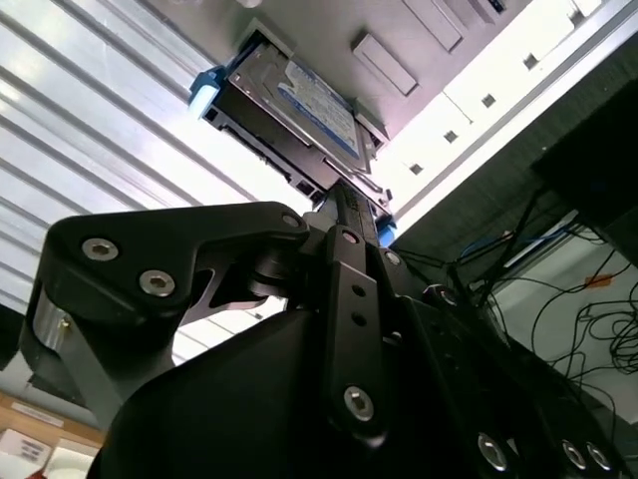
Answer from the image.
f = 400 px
Depth-wise, the disk at (298, 99) or the spot at pixel (204, 77): which comes first?
=> spot at pixel (204, 77)
Tell me how far into the scene the spot at pixel (557, 376) sits, measured from the camera. Use cm. Round it. Number only.
=> 153
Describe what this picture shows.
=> A black robotic gripper reaches toward a hard drive in a holder with blue ends, beside a ridged, light-coloured surface, with loose black cables off to the right.
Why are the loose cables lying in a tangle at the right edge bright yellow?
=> The tangled cables at the right edge are black, not yellow.
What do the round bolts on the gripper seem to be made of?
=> Shiny metal
